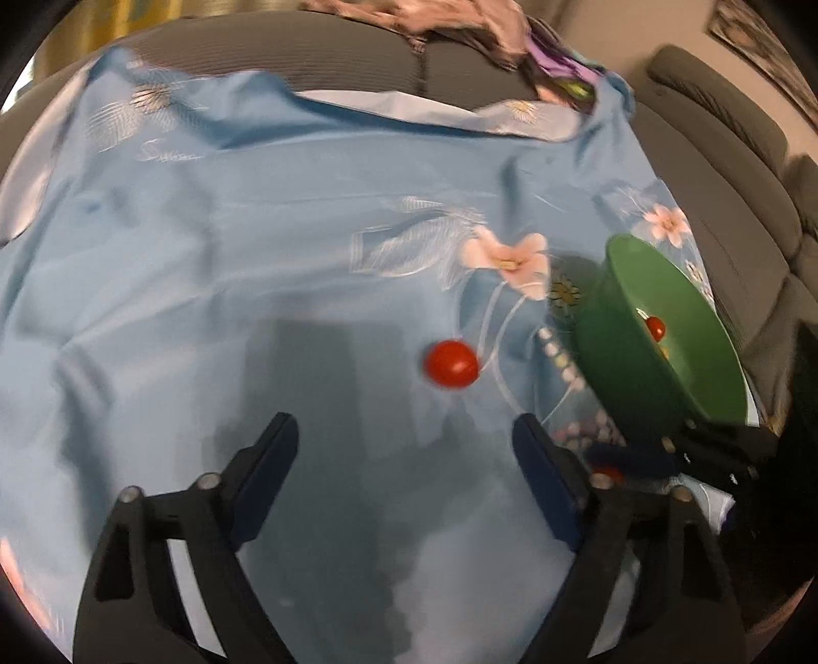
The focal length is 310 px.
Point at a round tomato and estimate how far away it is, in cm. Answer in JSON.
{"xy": [451, 365], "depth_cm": 16.9}
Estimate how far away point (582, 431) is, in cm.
15.8
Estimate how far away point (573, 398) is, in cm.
16.4
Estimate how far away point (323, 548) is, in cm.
11.5
